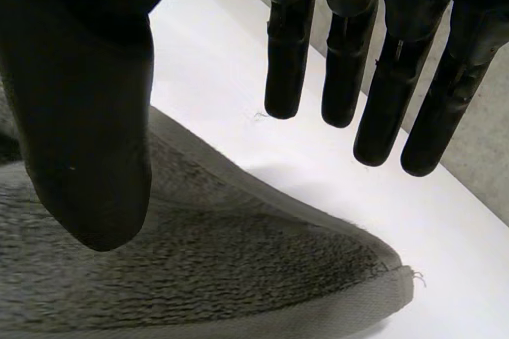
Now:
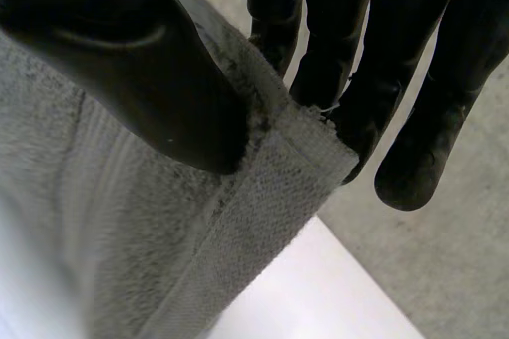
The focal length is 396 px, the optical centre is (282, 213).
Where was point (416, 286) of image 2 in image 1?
out of view
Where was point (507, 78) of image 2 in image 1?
out of view
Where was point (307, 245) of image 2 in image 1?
[478, 237]
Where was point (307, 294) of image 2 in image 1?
[500, 318]
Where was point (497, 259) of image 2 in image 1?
out of view
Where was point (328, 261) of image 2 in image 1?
out of view
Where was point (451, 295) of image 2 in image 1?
out of view
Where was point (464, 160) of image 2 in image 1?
out of view
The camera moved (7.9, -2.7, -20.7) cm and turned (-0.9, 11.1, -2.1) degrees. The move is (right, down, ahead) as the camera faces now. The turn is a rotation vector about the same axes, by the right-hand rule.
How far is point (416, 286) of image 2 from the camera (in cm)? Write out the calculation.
Same point in image 1: out of view, so can't triangulate
Depth by eye ~ 69.0 cm
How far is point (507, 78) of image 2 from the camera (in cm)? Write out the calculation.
Same point in image 1: out of view, so can't triangulate
Depth by eye ~ 57.5 cm
